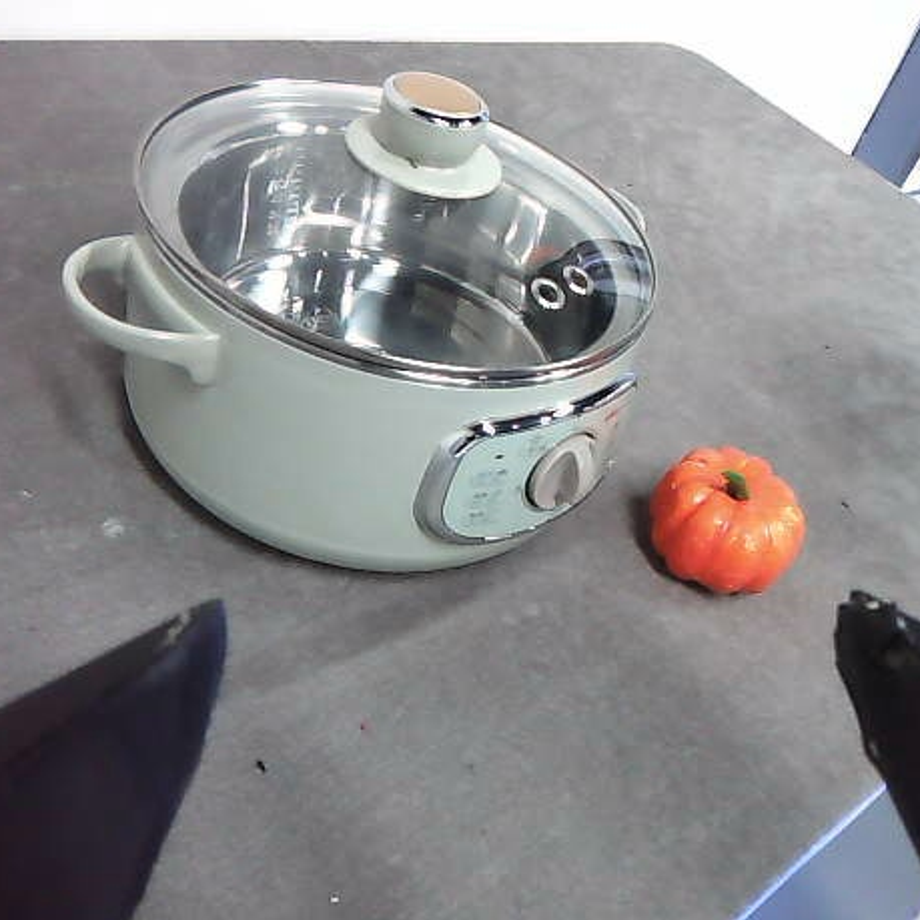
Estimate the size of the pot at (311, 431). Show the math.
Actual size: about 24.5 cm
Edge pixels: (136, 154), (598, 484)
Apparent size = sqrt((598 - 136)^2 + (484 - 154)^2) = 568 px
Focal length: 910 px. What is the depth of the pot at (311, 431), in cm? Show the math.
Depth = focal length * actual size / apparent size = 910 * 24.5 / 568 = 39.3 cm
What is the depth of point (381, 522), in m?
0.39
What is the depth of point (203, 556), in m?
0.42
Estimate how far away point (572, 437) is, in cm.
39.1
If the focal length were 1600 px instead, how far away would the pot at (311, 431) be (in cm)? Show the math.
Depth = focal length * actual size / apparent size = 1600 * 24.5 / 568 = 69.0 cm
